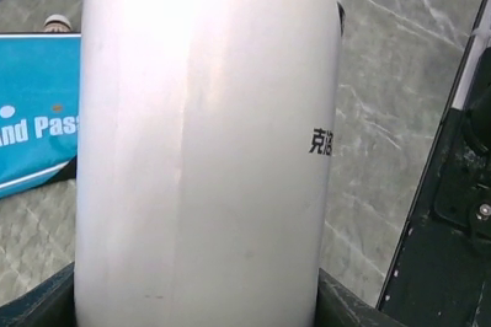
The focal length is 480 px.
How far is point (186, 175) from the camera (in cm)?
9.1
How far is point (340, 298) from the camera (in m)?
0.11
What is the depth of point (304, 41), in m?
0.10
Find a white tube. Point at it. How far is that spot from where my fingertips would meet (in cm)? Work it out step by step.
Where the fingertips would meet: pixel (201, 274), depth ≈ 14.9 cm
White tube: pixel (211, 28), depth ≈ 8.9 cm
Forward = object depth − fingertip depth = 8.9 − 14.9 = -6.0 cm
Right of the fingertips ≈ 0.4 cm
Down from the fingertips ≈ -5.3 cm
Total distance = √(forward² + right² + down²) = √((-6.0)² + 0.4² + (-5.3)²) = 8.0 cm
